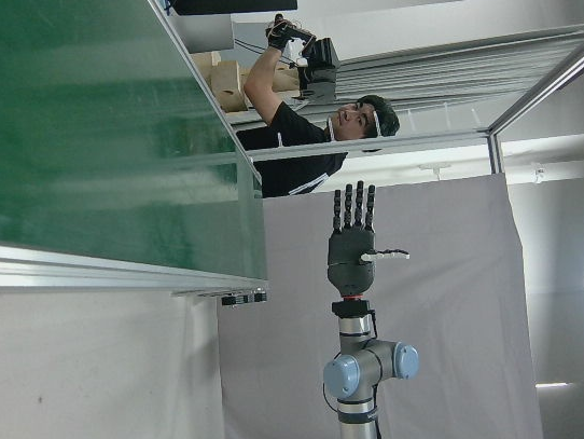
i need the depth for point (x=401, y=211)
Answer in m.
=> About 1.56m
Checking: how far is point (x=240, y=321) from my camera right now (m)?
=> About 1.53m
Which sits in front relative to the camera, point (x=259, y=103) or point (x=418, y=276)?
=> Point (x=418, y=276)
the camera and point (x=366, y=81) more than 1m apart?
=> Yep
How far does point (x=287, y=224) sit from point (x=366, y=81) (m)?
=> About 1.54m
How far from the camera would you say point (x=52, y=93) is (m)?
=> About 0.28m
